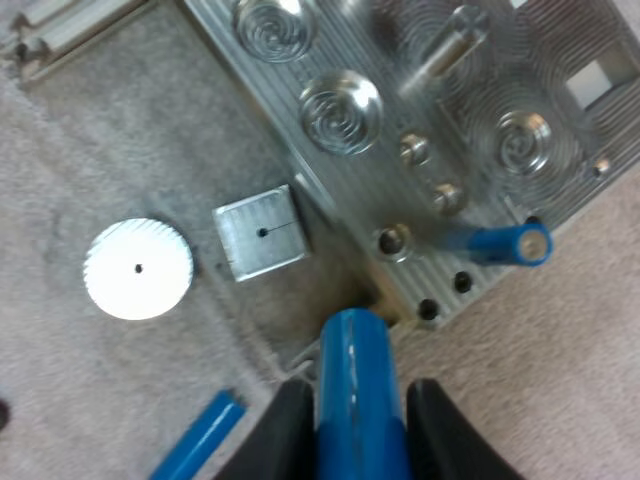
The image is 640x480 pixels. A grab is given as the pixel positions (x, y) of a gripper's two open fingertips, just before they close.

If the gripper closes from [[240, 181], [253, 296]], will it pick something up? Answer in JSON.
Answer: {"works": true}

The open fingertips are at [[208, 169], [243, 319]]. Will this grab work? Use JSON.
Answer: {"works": true}

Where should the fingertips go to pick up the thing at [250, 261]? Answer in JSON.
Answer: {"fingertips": [[234, 184], [282, 284]]}

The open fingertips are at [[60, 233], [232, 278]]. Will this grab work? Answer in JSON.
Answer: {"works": false, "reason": "blocked"}

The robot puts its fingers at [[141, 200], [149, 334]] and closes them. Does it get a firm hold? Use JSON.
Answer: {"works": true}

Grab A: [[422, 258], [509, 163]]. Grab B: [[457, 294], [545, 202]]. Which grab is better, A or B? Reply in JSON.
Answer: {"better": "B", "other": "slips"}

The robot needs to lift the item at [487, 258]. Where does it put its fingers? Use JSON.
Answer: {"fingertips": [[498, 204], [504, 291]]}

